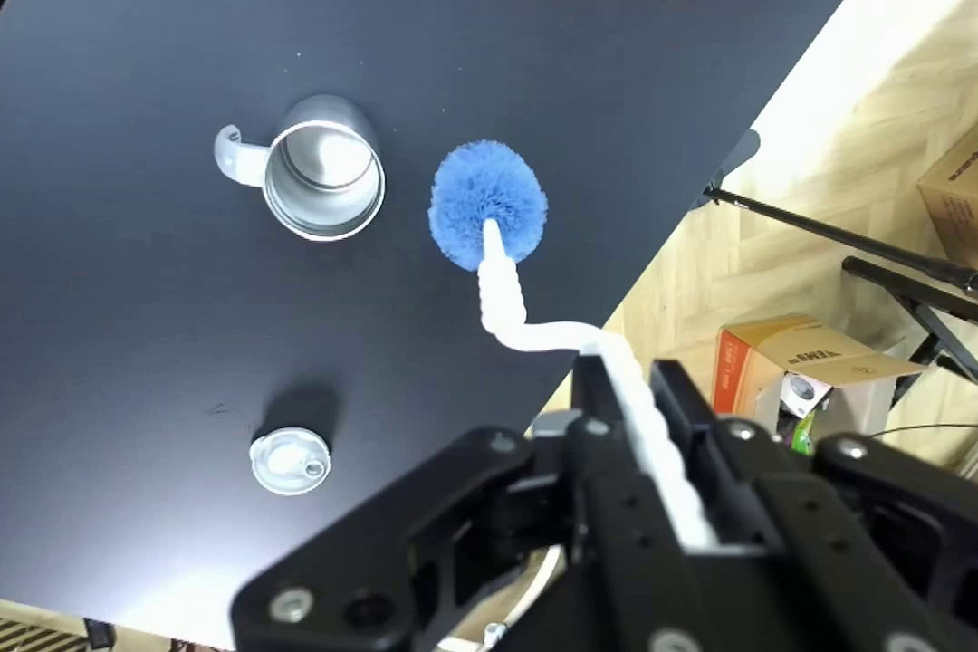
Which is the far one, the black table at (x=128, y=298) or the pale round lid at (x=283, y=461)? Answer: That's the pale round lid.
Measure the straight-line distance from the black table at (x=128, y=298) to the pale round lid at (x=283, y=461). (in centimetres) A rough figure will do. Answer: Estimated: 25 centimetres.
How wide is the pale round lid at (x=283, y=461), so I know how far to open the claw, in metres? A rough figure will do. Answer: 0.09 metres or so.
